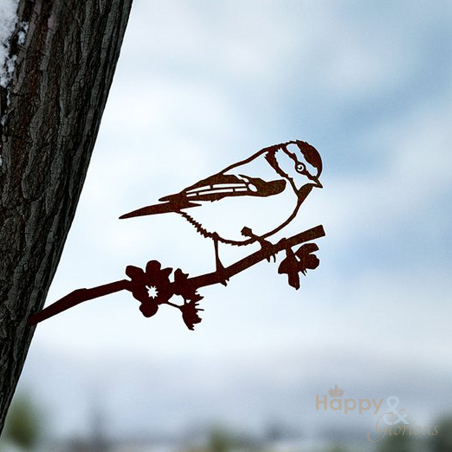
The longest measurement of the twig is around 21.0 cm.
The camera sees the twig at a depth of 71.5 cm.
